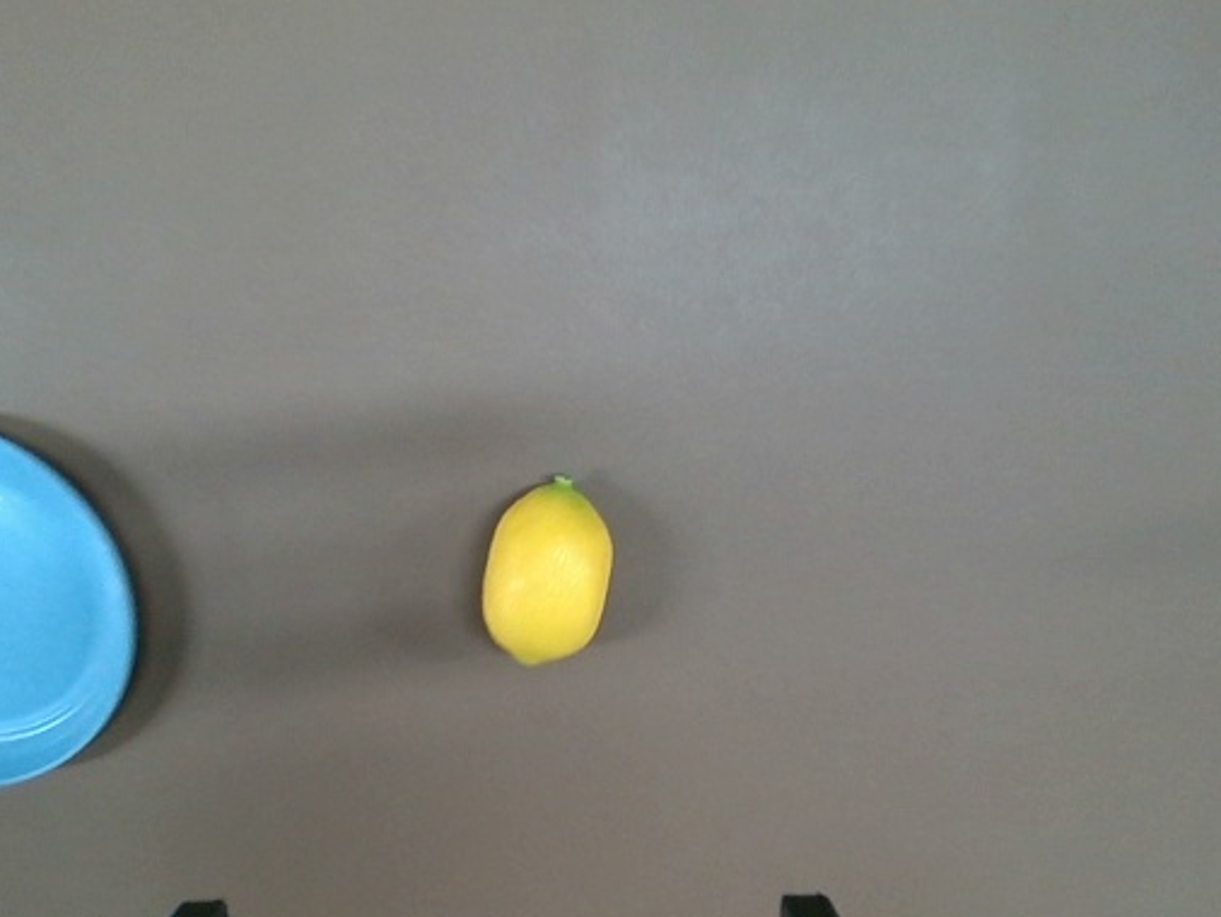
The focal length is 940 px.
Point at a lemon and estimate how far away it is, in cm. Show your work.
Location: (551, 575)
Edges: (530, 665), (565, 475)
Size in pixels = √((565 - 530)² + (665 - 475)²) = 193 px
Physical size ≈ 9.6 cm
Distance from the camera = focal length · physical size / size in pixels = 940 · 9.6 / 193 = 46.8 cm
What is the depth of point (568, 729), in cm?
51.9
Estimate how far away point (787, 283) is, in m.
0.459
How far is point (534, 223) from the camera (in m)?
0.454
